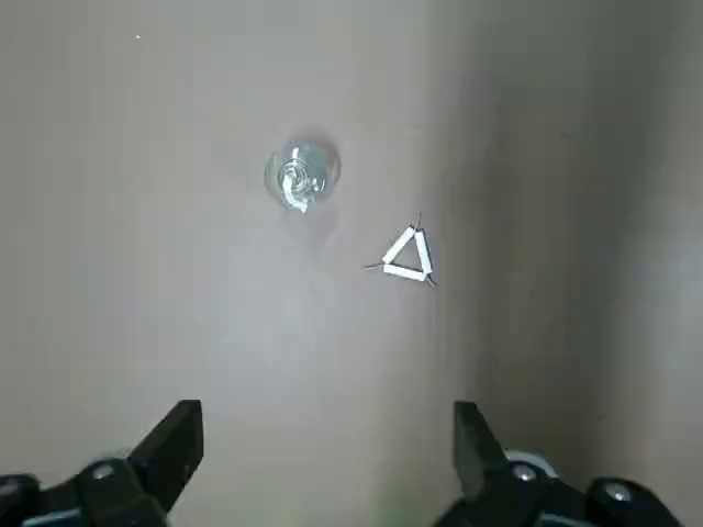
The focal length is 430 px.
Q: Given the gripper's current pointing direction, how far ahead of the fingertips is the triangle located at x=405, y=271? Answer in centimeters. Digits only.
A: 41.6
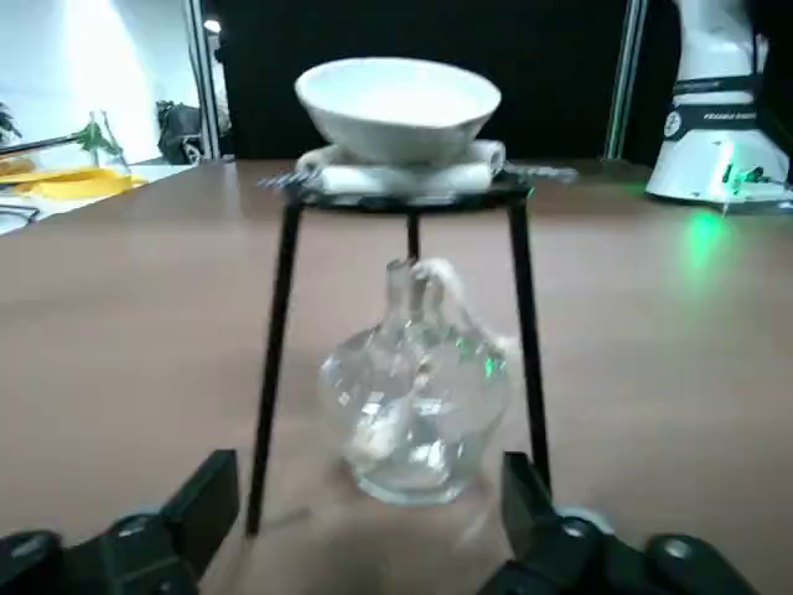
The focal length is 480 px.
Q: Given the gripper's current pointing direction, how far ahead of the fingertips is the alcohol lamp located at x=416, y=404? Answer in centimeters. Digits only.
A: 2.0
